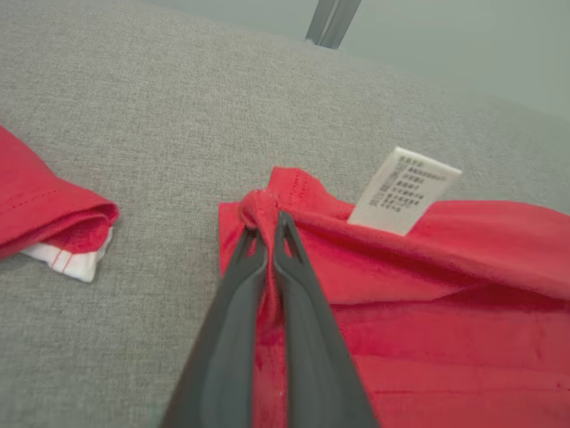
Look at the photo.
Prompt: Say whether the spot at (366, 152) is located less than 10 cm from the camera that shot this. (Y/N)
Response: N

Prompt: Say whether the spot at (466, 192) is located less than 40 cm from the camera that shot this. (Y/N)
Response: Y

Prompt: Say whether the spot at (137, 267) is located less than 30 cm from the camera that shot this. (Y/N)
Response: Y

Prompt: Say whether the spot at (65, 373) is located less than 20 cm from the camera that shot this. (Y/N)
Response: Y

